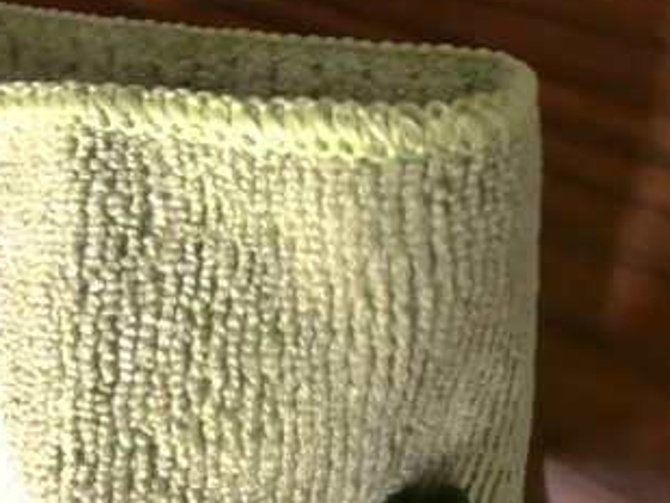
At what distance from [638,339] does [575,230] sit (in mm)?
18

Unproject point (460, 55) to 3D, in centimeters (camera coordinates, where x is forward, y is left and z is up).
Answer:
(9.4, -1.7, 2.6)

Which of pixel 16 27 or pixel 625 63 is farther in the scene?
pixel 16 27

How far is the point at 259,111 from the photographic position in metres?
0.09

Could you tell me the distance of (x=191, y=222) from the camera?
9.9 centimetres

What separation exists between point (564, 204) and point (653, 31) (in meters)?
0.03

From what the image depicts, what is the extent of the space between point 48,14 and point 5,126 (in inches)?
0.84

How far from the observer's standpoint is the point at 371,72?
98 millimetres

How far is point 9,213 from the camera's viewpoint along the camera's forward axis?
11.2 cm

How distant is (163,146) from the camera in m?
0.10

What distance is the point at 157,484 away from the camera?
10.7 centimetres

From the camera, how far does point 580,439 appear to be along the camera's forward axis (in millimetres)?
100

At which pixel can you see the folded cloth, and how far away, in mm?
(120, 311), 105 mm

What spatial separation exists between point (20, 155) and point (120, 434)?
44mm

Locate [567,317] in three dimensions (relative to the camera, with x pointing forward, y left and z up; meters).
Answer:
(0.098, -0.033, -0.009)

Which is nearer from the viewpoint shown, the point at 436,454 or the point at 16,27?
the point at 436,454

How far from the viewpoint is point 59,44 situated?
0.12 meters
